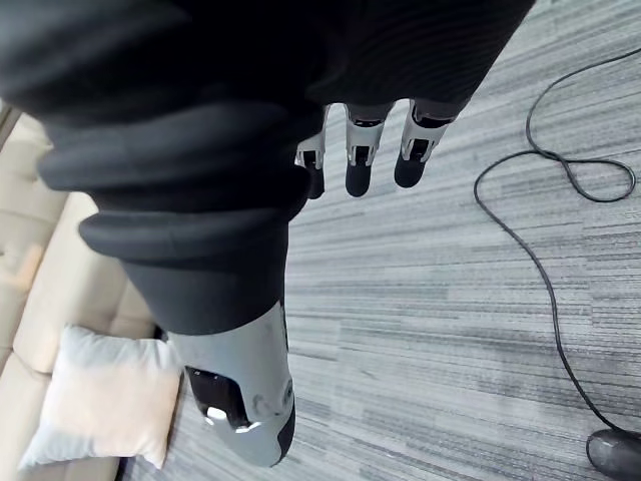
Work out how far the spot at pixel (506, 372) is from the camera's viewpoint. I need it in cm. 53.7 cm
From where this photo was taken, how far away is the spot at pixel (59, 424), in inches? 35.1 in
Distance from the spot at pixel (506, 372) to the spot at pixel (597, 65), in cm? 64.9 cm
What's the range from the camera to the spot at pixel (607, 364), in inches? 18.3 in
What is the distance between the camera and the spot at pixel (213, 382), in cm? 6.7 cm
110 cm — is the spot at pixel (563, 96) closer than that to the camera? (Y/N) Y
